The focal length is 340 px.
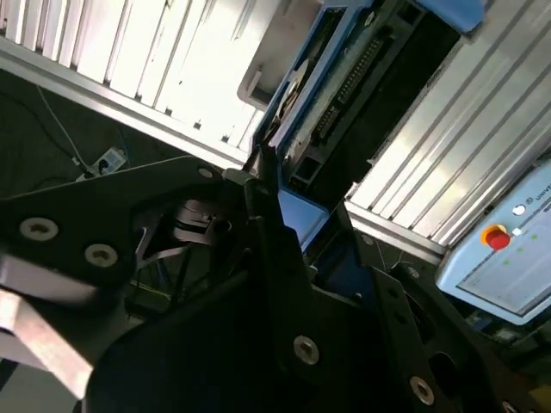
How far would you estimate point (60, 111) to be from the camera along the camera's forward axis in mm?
1202

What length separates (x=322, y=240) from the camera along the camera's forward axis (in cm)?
13.6

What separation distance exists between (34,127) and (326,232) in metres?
1.438

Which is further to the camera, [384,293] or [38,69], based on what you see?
[38,69]

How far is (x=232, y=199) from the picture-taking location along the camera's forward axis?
0.110 metres

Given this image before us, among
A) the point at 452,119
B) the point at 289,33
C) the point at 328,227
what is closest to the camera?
the point at 328,227

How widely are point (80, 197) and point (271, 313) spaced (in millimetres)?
49

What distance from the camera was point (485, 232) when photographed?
0.486m

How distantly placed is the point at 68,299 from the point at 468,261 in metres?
0.562

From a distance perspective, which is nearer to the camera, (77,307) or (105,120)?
(77,307)

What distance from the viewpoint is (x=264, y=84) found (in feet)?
1.335

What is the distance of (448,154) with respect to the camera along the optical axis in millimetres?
458

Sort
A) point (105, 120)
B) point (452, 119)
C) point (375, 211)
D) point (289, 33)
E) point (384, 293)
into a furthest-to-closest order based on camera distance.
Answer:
point (105, 120), point (375, 211), point (452, 119), point (289, 33), point (384, 293)

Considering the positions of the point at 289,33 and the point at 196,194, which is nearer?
the point at 196,194

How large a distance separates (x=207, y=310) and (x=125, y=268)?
0.018 meters

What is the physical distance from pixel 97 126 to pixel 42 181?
0.347m

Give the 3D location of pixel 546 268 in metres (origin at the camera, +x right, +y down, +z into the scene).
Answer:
(0.421, 0.098, 0.522)

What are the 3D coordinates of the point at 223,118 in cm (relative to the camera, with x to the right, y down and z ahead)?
(-6.3, -10.9, 42.9)

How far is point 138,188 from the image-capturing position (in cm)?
8.8

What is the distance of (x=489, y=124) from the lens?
1.435ft

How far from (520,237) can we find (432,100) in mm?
250

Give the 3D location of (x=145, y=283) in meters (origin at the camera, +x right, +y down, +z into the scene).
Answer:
(-0.579, 0.354, 1.531)

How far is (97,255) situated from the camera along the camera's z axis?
66 mm
